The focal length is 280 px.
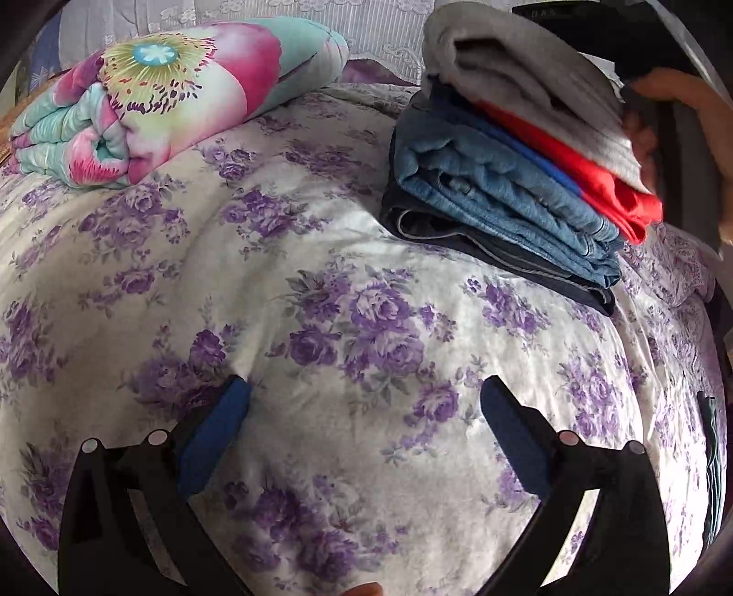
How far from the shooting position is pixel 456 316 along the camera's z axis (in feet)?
0.479

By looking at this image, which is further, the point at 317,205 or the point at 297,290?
the point at 317,205

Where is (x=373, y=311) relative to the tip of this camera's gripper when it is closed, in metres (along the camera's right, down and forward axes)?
(0.004, -0.030, 0.004)

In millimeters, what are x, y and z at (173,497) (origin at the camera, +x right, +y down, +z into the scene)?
(-44, 46, 42)

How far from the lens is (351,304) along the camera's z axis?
133 mm

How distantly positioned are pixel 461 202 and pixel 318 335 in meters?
0.112

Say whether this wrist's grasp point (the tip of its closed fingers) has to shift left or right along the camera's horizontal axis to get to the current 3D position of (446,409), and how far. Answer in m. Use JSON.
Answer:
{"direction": "right", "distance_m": 0.036}

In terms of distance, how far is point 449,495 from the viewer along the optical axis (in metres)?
0.088

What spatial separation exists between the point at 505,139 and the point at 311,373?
16.0 centimetres

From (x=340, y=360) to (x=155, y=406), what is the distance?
78 millimetres

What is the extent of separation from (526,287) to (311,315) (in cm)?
15.5

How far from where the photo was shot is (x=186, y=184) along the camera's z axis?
0.144 metres

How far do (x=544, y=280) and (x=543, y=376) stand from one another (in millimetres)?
90

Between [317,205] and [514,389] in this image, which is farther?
[317,205]

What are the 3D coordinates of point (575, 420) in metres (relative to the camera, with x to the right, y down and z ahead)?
(0.123, 0.070, 0.119)

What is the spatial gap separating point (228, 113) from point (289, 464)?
0.243 metres

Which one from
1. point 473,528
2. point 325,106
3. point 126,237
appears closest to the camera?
point 473,528

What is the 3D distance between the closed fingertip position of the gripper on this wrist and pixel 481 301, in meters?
0.083

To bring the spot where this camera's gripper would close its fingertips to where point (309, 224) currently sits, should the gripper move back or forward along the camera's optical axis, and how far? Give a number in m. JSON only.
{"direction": "forward", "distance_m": 0.028}

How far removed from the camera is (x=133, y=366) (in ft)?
0.268

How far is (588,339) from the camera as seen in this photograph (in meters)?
0.167

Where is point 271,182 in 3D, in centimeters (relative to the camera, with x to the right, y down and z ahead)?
(-6.3, -8.1, 17.2)

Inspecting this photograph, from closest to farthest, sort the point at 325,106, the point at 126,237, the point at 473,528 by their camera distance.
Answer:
the point at 473,528 → the point at 126,237 → the point at 325,106

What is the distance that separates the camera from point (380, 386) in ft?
0.368

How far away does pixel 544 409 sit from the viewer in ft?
0.397

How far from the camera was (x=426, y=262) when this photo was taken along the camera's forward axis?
0.551ft
